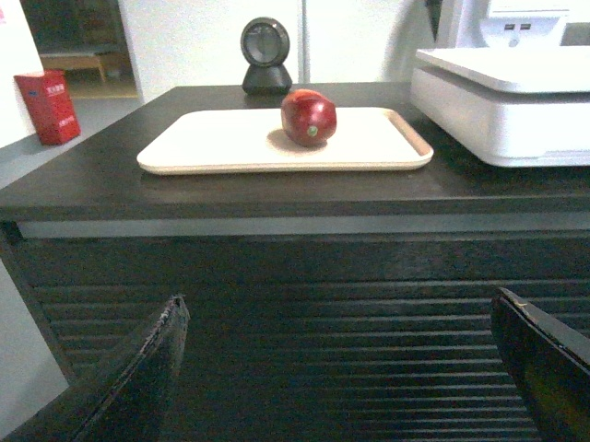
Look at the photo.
Does this frame include the beige tray?
yes
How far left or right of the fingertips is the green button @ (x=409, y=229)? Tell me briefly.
I can't spot any green button.
Ignoring left-right and up-down, how far ahead of the fingers along the gripper's axis is the dark red mango? Tell me briefly.
About 32.9 cm along the axis.
